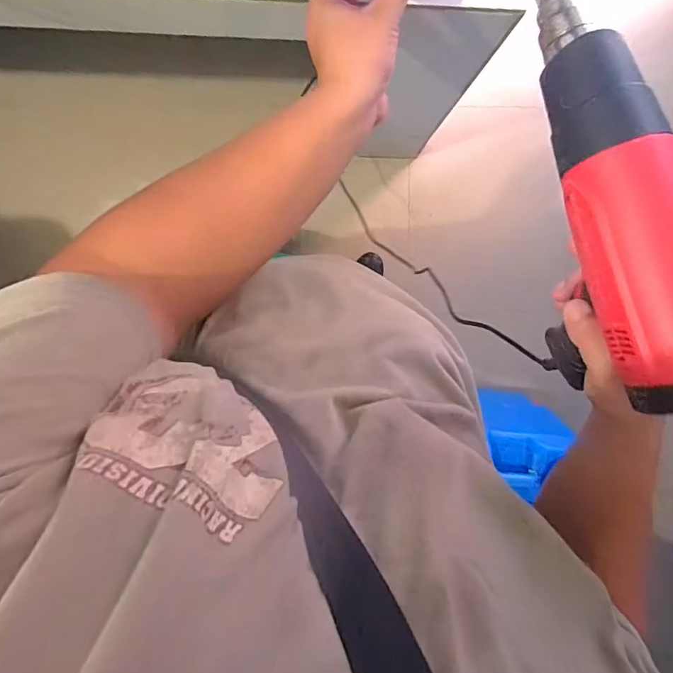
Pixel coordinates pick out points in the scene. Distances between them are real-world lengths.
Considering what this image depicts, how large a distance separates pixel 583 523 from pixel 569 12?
37.4cm

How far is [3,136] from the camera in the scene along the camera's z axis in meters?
1.391

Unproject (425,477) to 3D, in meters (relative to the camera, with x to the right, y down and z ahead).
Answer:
(0.053, 0.077, 0.271)

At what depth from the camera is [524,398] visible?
1.283m

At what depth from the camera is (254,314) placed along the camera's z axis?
0.375m

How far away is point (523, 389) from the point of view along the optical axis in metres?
1.333

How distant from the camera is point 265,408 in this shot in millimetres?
305

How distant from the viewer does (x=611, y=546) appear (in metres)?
0.361

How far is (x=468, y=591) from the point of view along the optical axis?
240 millimetres

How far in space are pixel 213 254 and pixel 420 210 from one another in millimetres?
1102

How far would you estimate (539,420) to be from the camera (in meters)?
1.107

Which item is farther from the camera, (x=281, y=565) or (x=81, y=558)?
(x=281, y=565)

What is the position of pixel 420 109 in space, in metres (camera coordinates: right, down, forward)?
(0.221, -0.590, 1.134)

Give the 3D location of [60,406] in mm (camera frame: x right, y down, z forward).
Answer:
(-115, 27, 224)

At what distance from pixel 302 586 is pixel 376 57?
35.0 cm

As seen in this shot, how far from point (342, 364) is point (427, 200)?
1090 millimetres

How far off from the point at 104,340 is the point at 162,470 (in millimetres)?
110

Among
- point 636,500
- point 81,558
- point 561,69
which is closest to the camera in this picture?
point 81,558

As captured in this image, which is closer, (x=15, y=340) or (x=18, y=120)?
(x=15, y=340)

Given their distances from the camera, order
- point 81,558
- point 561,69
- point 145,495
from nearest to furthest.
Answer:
point 81,558, point 145,495, point 561,69

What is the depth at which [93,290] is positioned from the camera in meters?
0.288

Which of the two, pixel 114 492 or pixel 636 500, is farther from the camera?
pixel 636 500

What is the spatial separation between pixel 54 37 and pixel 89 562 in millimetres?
1598
